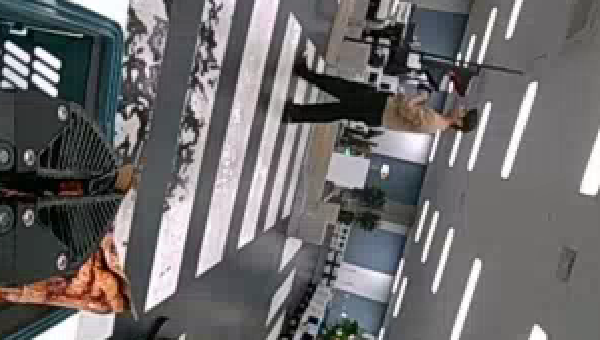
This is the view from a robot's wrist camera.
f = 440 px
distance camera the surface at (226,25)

8.7 feet

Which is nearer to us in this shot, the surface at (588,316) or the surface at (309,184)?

the surface at (588,316)

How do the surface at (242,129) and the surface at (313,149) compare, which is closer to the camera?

the surface at (242,129)

